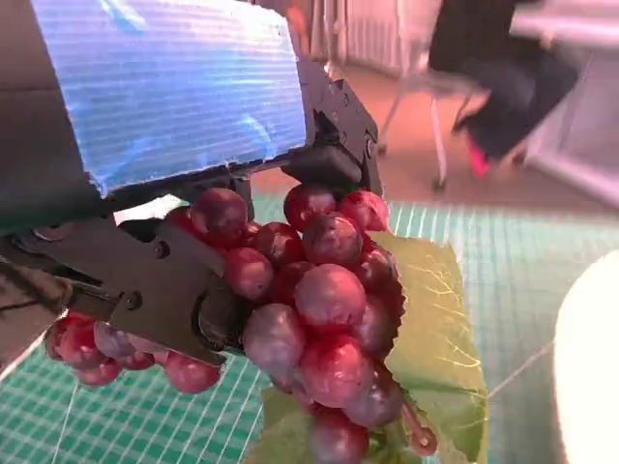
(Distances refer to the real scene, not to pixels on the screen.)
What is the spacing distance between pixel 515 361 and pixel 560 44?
1.395 meters

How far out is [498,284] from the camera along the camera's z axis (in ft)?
0.845

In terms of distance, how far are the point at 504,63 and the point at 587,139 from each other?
0.531 meters

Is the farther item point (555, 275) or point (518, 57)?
point (518, 57)

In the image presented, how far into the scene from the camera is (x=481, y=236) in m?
0.302

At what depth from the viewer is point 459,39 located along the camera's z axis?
134.5 cm

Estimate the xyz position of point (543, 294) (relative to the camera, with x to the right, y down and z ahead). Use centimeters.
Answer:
(15.4, 3.9, 24.7)

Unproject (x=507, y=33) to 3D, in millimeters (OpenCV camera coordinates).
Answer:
(656, -663, 1236)

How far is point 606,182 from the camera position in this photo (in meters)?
1.510

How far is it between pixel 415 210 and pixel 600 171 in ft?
5.315

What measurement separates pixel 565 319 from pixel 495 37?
1403 mm

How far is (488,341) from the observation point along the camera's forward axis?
221 millimetres

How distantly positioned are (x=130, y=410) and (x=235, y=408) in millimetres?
59

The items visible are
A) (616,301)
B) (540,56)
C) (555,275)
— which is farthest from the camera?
(540,56)

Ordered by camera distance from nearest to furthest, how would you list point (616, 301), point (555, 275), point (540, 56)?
point (616, 301), point (555, 275), point (540, 56)

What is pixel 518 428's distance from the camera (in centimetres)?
17.9

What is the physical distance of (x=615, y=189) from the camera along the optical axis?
150.6 cm

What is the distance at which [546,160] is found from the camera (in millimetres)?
1637

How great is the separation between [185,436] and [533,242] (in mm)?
274

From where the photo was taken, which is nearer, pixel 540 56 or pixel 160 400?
pixel 160 400

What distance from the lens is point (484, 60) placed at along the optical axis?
1324mm

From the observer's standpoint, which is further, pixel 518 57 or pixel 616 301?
pixel 518 57

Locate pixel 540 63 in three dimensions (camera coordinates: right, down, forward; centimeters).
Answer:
(76.2, -56.2, 123.3)
